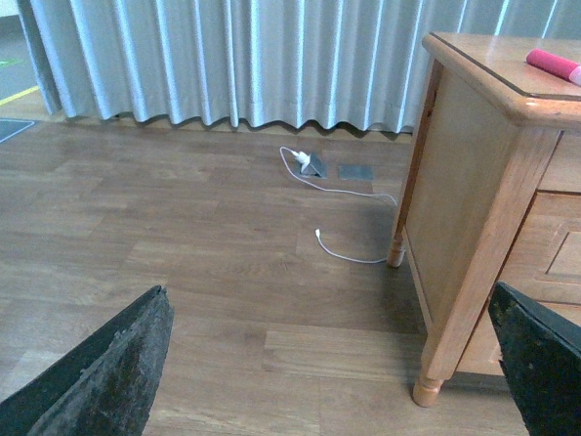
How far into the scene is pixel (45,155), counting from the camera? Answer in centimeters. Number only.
155.7
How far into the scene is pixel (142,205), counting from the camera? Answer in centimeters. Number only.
123.8
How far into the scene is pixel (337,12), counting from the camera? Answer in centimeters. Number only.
156.6
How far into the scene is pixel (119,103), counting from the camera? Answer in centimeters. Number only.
181.2
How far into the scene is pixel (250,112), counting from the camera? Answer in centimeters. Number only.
179.3
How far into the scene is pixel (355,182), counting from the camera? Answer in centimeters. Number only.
142.0
